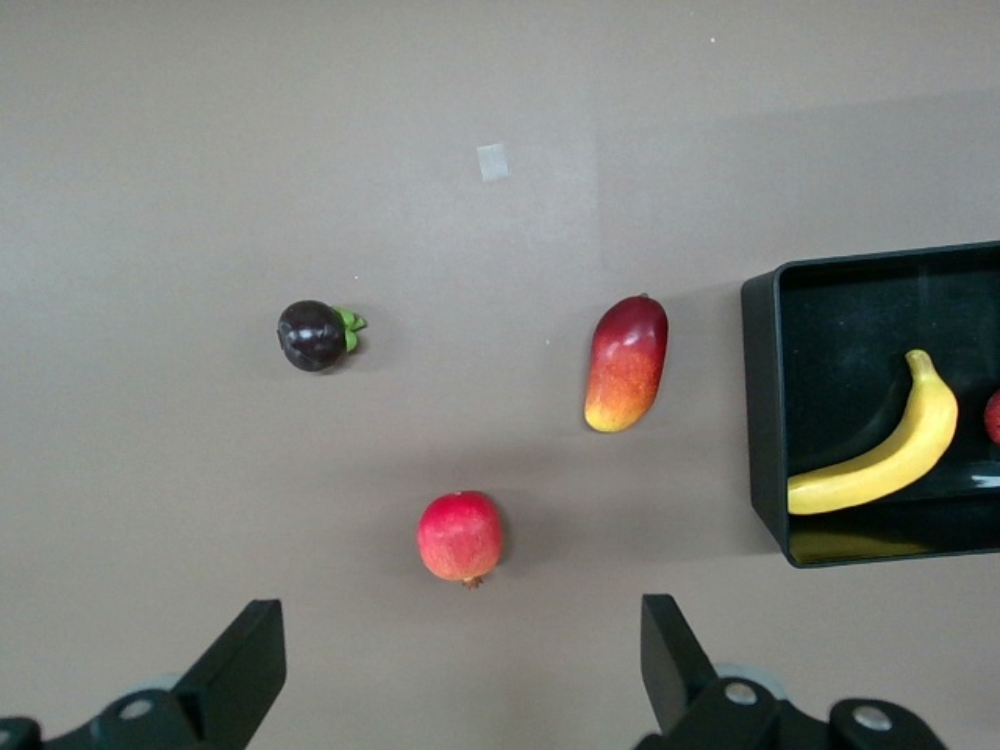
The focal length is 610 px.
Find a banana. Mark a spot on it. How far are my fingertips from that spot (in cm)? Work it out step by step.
Where the fingertips would meet: pixel (466, 610), depth ≈ 16.4 cm
Banana: pixel (908, 453), depth ≈ 52.6 cm
Forward = object depth - fingertip depth = 52.6 - 16.4 = 36.2 cm
Right of the fingertips ≈ 36.4 cm
Down from the fingertips ≈ 0.1 cm
Total distance = sqrt(forward^2 + right^2 + down^2) = sqrt(36.2^2 + 36.4^2 + 0.1^2) = 51.3 cm
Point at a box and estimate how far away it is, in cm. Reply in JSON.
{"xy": [832, 324], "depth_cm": 54.9}
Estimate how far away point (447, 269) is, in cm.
55.2
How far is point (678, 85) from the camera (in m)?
0.53
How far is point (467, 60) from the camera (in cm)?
52.8
